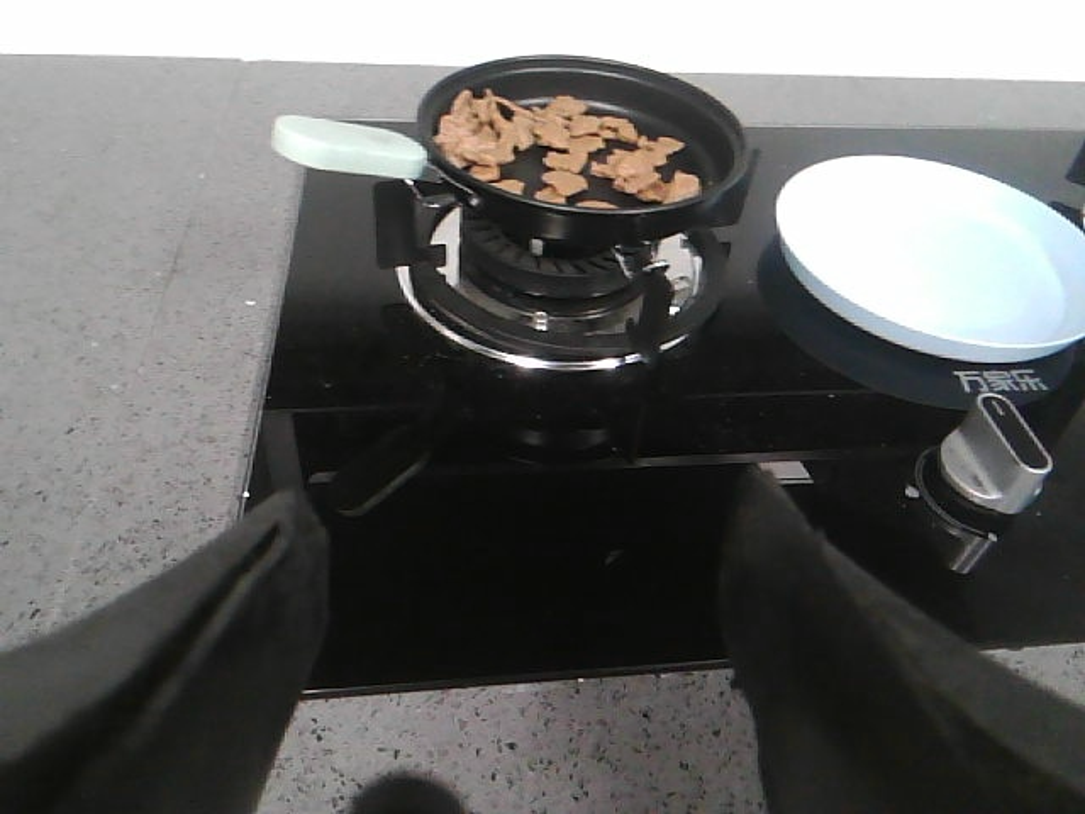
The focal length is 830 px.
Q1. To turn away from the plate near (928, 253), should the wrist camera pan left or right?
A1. Left

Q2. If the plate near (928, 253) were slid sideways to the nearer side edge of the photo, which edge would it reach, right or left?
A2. Right

